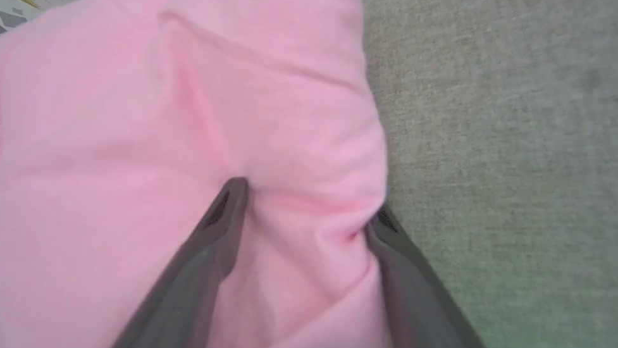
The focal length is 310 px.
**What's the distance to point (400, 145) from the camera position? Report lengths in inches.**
4

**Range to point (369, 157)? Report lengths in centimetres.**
9

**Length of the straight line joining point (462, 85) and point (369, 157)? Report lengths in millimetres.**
37

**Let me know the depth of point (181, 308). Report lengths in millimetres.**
65

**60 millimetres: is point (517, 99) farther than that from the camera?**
Yep.

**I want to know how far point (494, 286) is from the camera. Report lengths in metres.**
0.08

